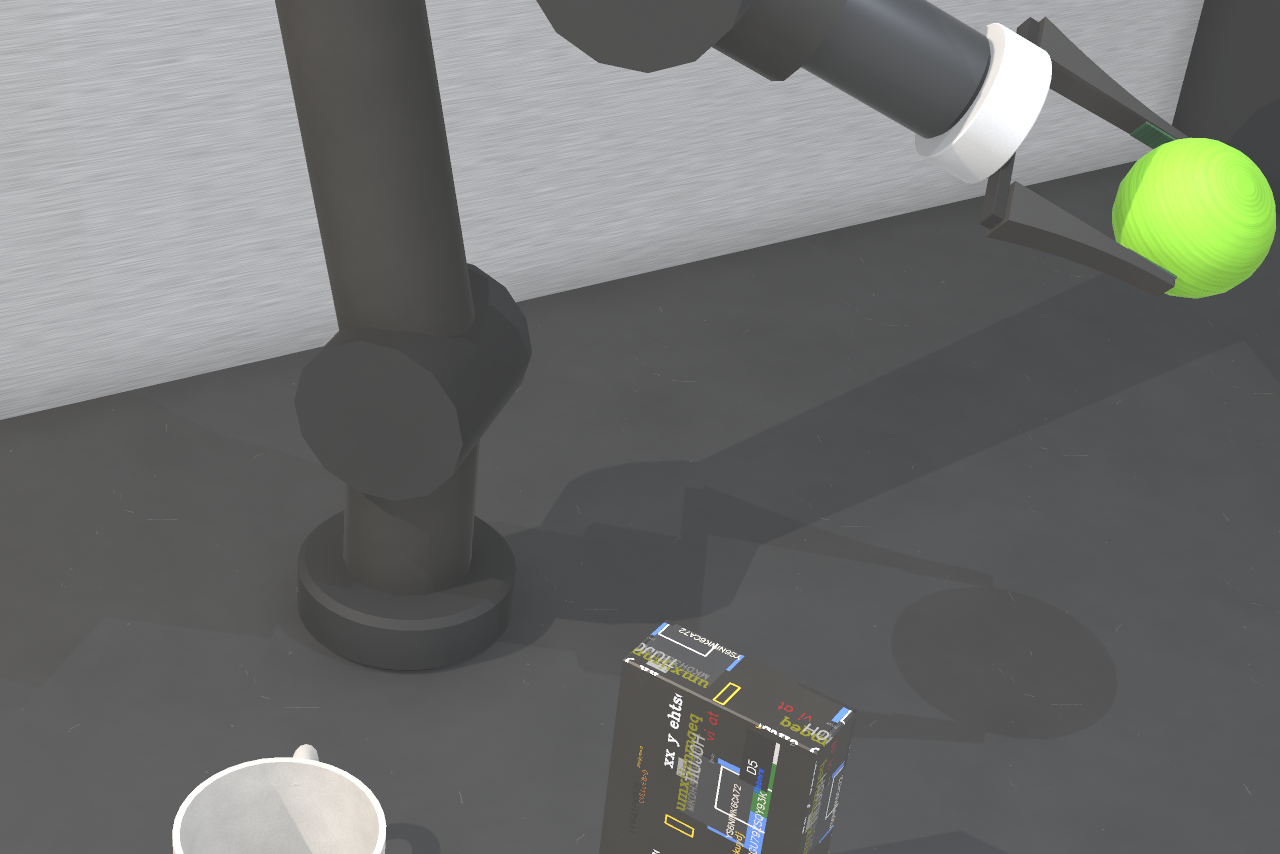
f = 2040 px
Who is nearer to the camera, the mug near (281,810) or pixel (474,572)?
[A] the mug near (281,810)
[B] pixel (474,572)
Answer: A
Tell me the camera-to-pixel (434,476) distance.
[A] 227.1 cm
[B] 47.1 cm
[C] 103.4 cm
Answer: C
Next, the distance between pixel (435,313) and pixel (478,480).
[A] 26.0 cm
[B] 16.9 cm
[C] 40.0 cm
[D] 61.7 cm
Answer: A
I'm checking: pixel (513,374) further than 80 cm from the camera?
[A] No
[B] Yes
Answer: B
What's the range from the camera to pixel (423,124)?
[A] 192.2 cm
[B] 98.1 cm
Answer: B
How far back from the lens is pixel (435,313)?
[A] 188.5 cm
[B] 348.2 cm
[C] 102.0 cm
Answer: C
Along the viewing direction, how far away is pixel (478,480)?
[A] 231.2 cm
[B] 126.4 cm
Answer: B
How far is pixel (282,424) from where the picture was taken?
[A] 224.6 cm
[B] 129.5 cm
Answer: B
